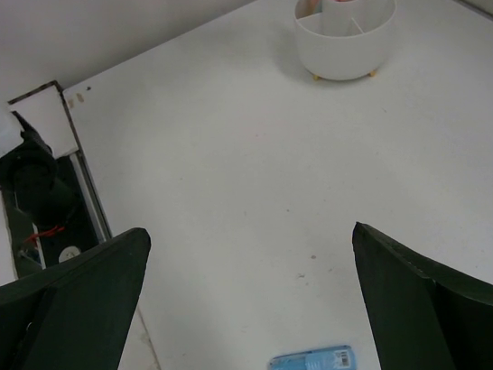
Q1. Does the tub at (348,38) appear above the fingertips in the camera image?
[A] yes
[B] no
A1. [A] yes

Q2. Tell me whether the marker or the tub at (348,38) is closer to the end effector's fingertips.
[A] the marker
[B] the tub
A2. [A] the marker

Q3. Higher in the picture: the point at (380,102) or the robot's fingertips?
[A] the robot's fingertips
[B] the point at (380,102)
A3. [B] the point at (380,102)

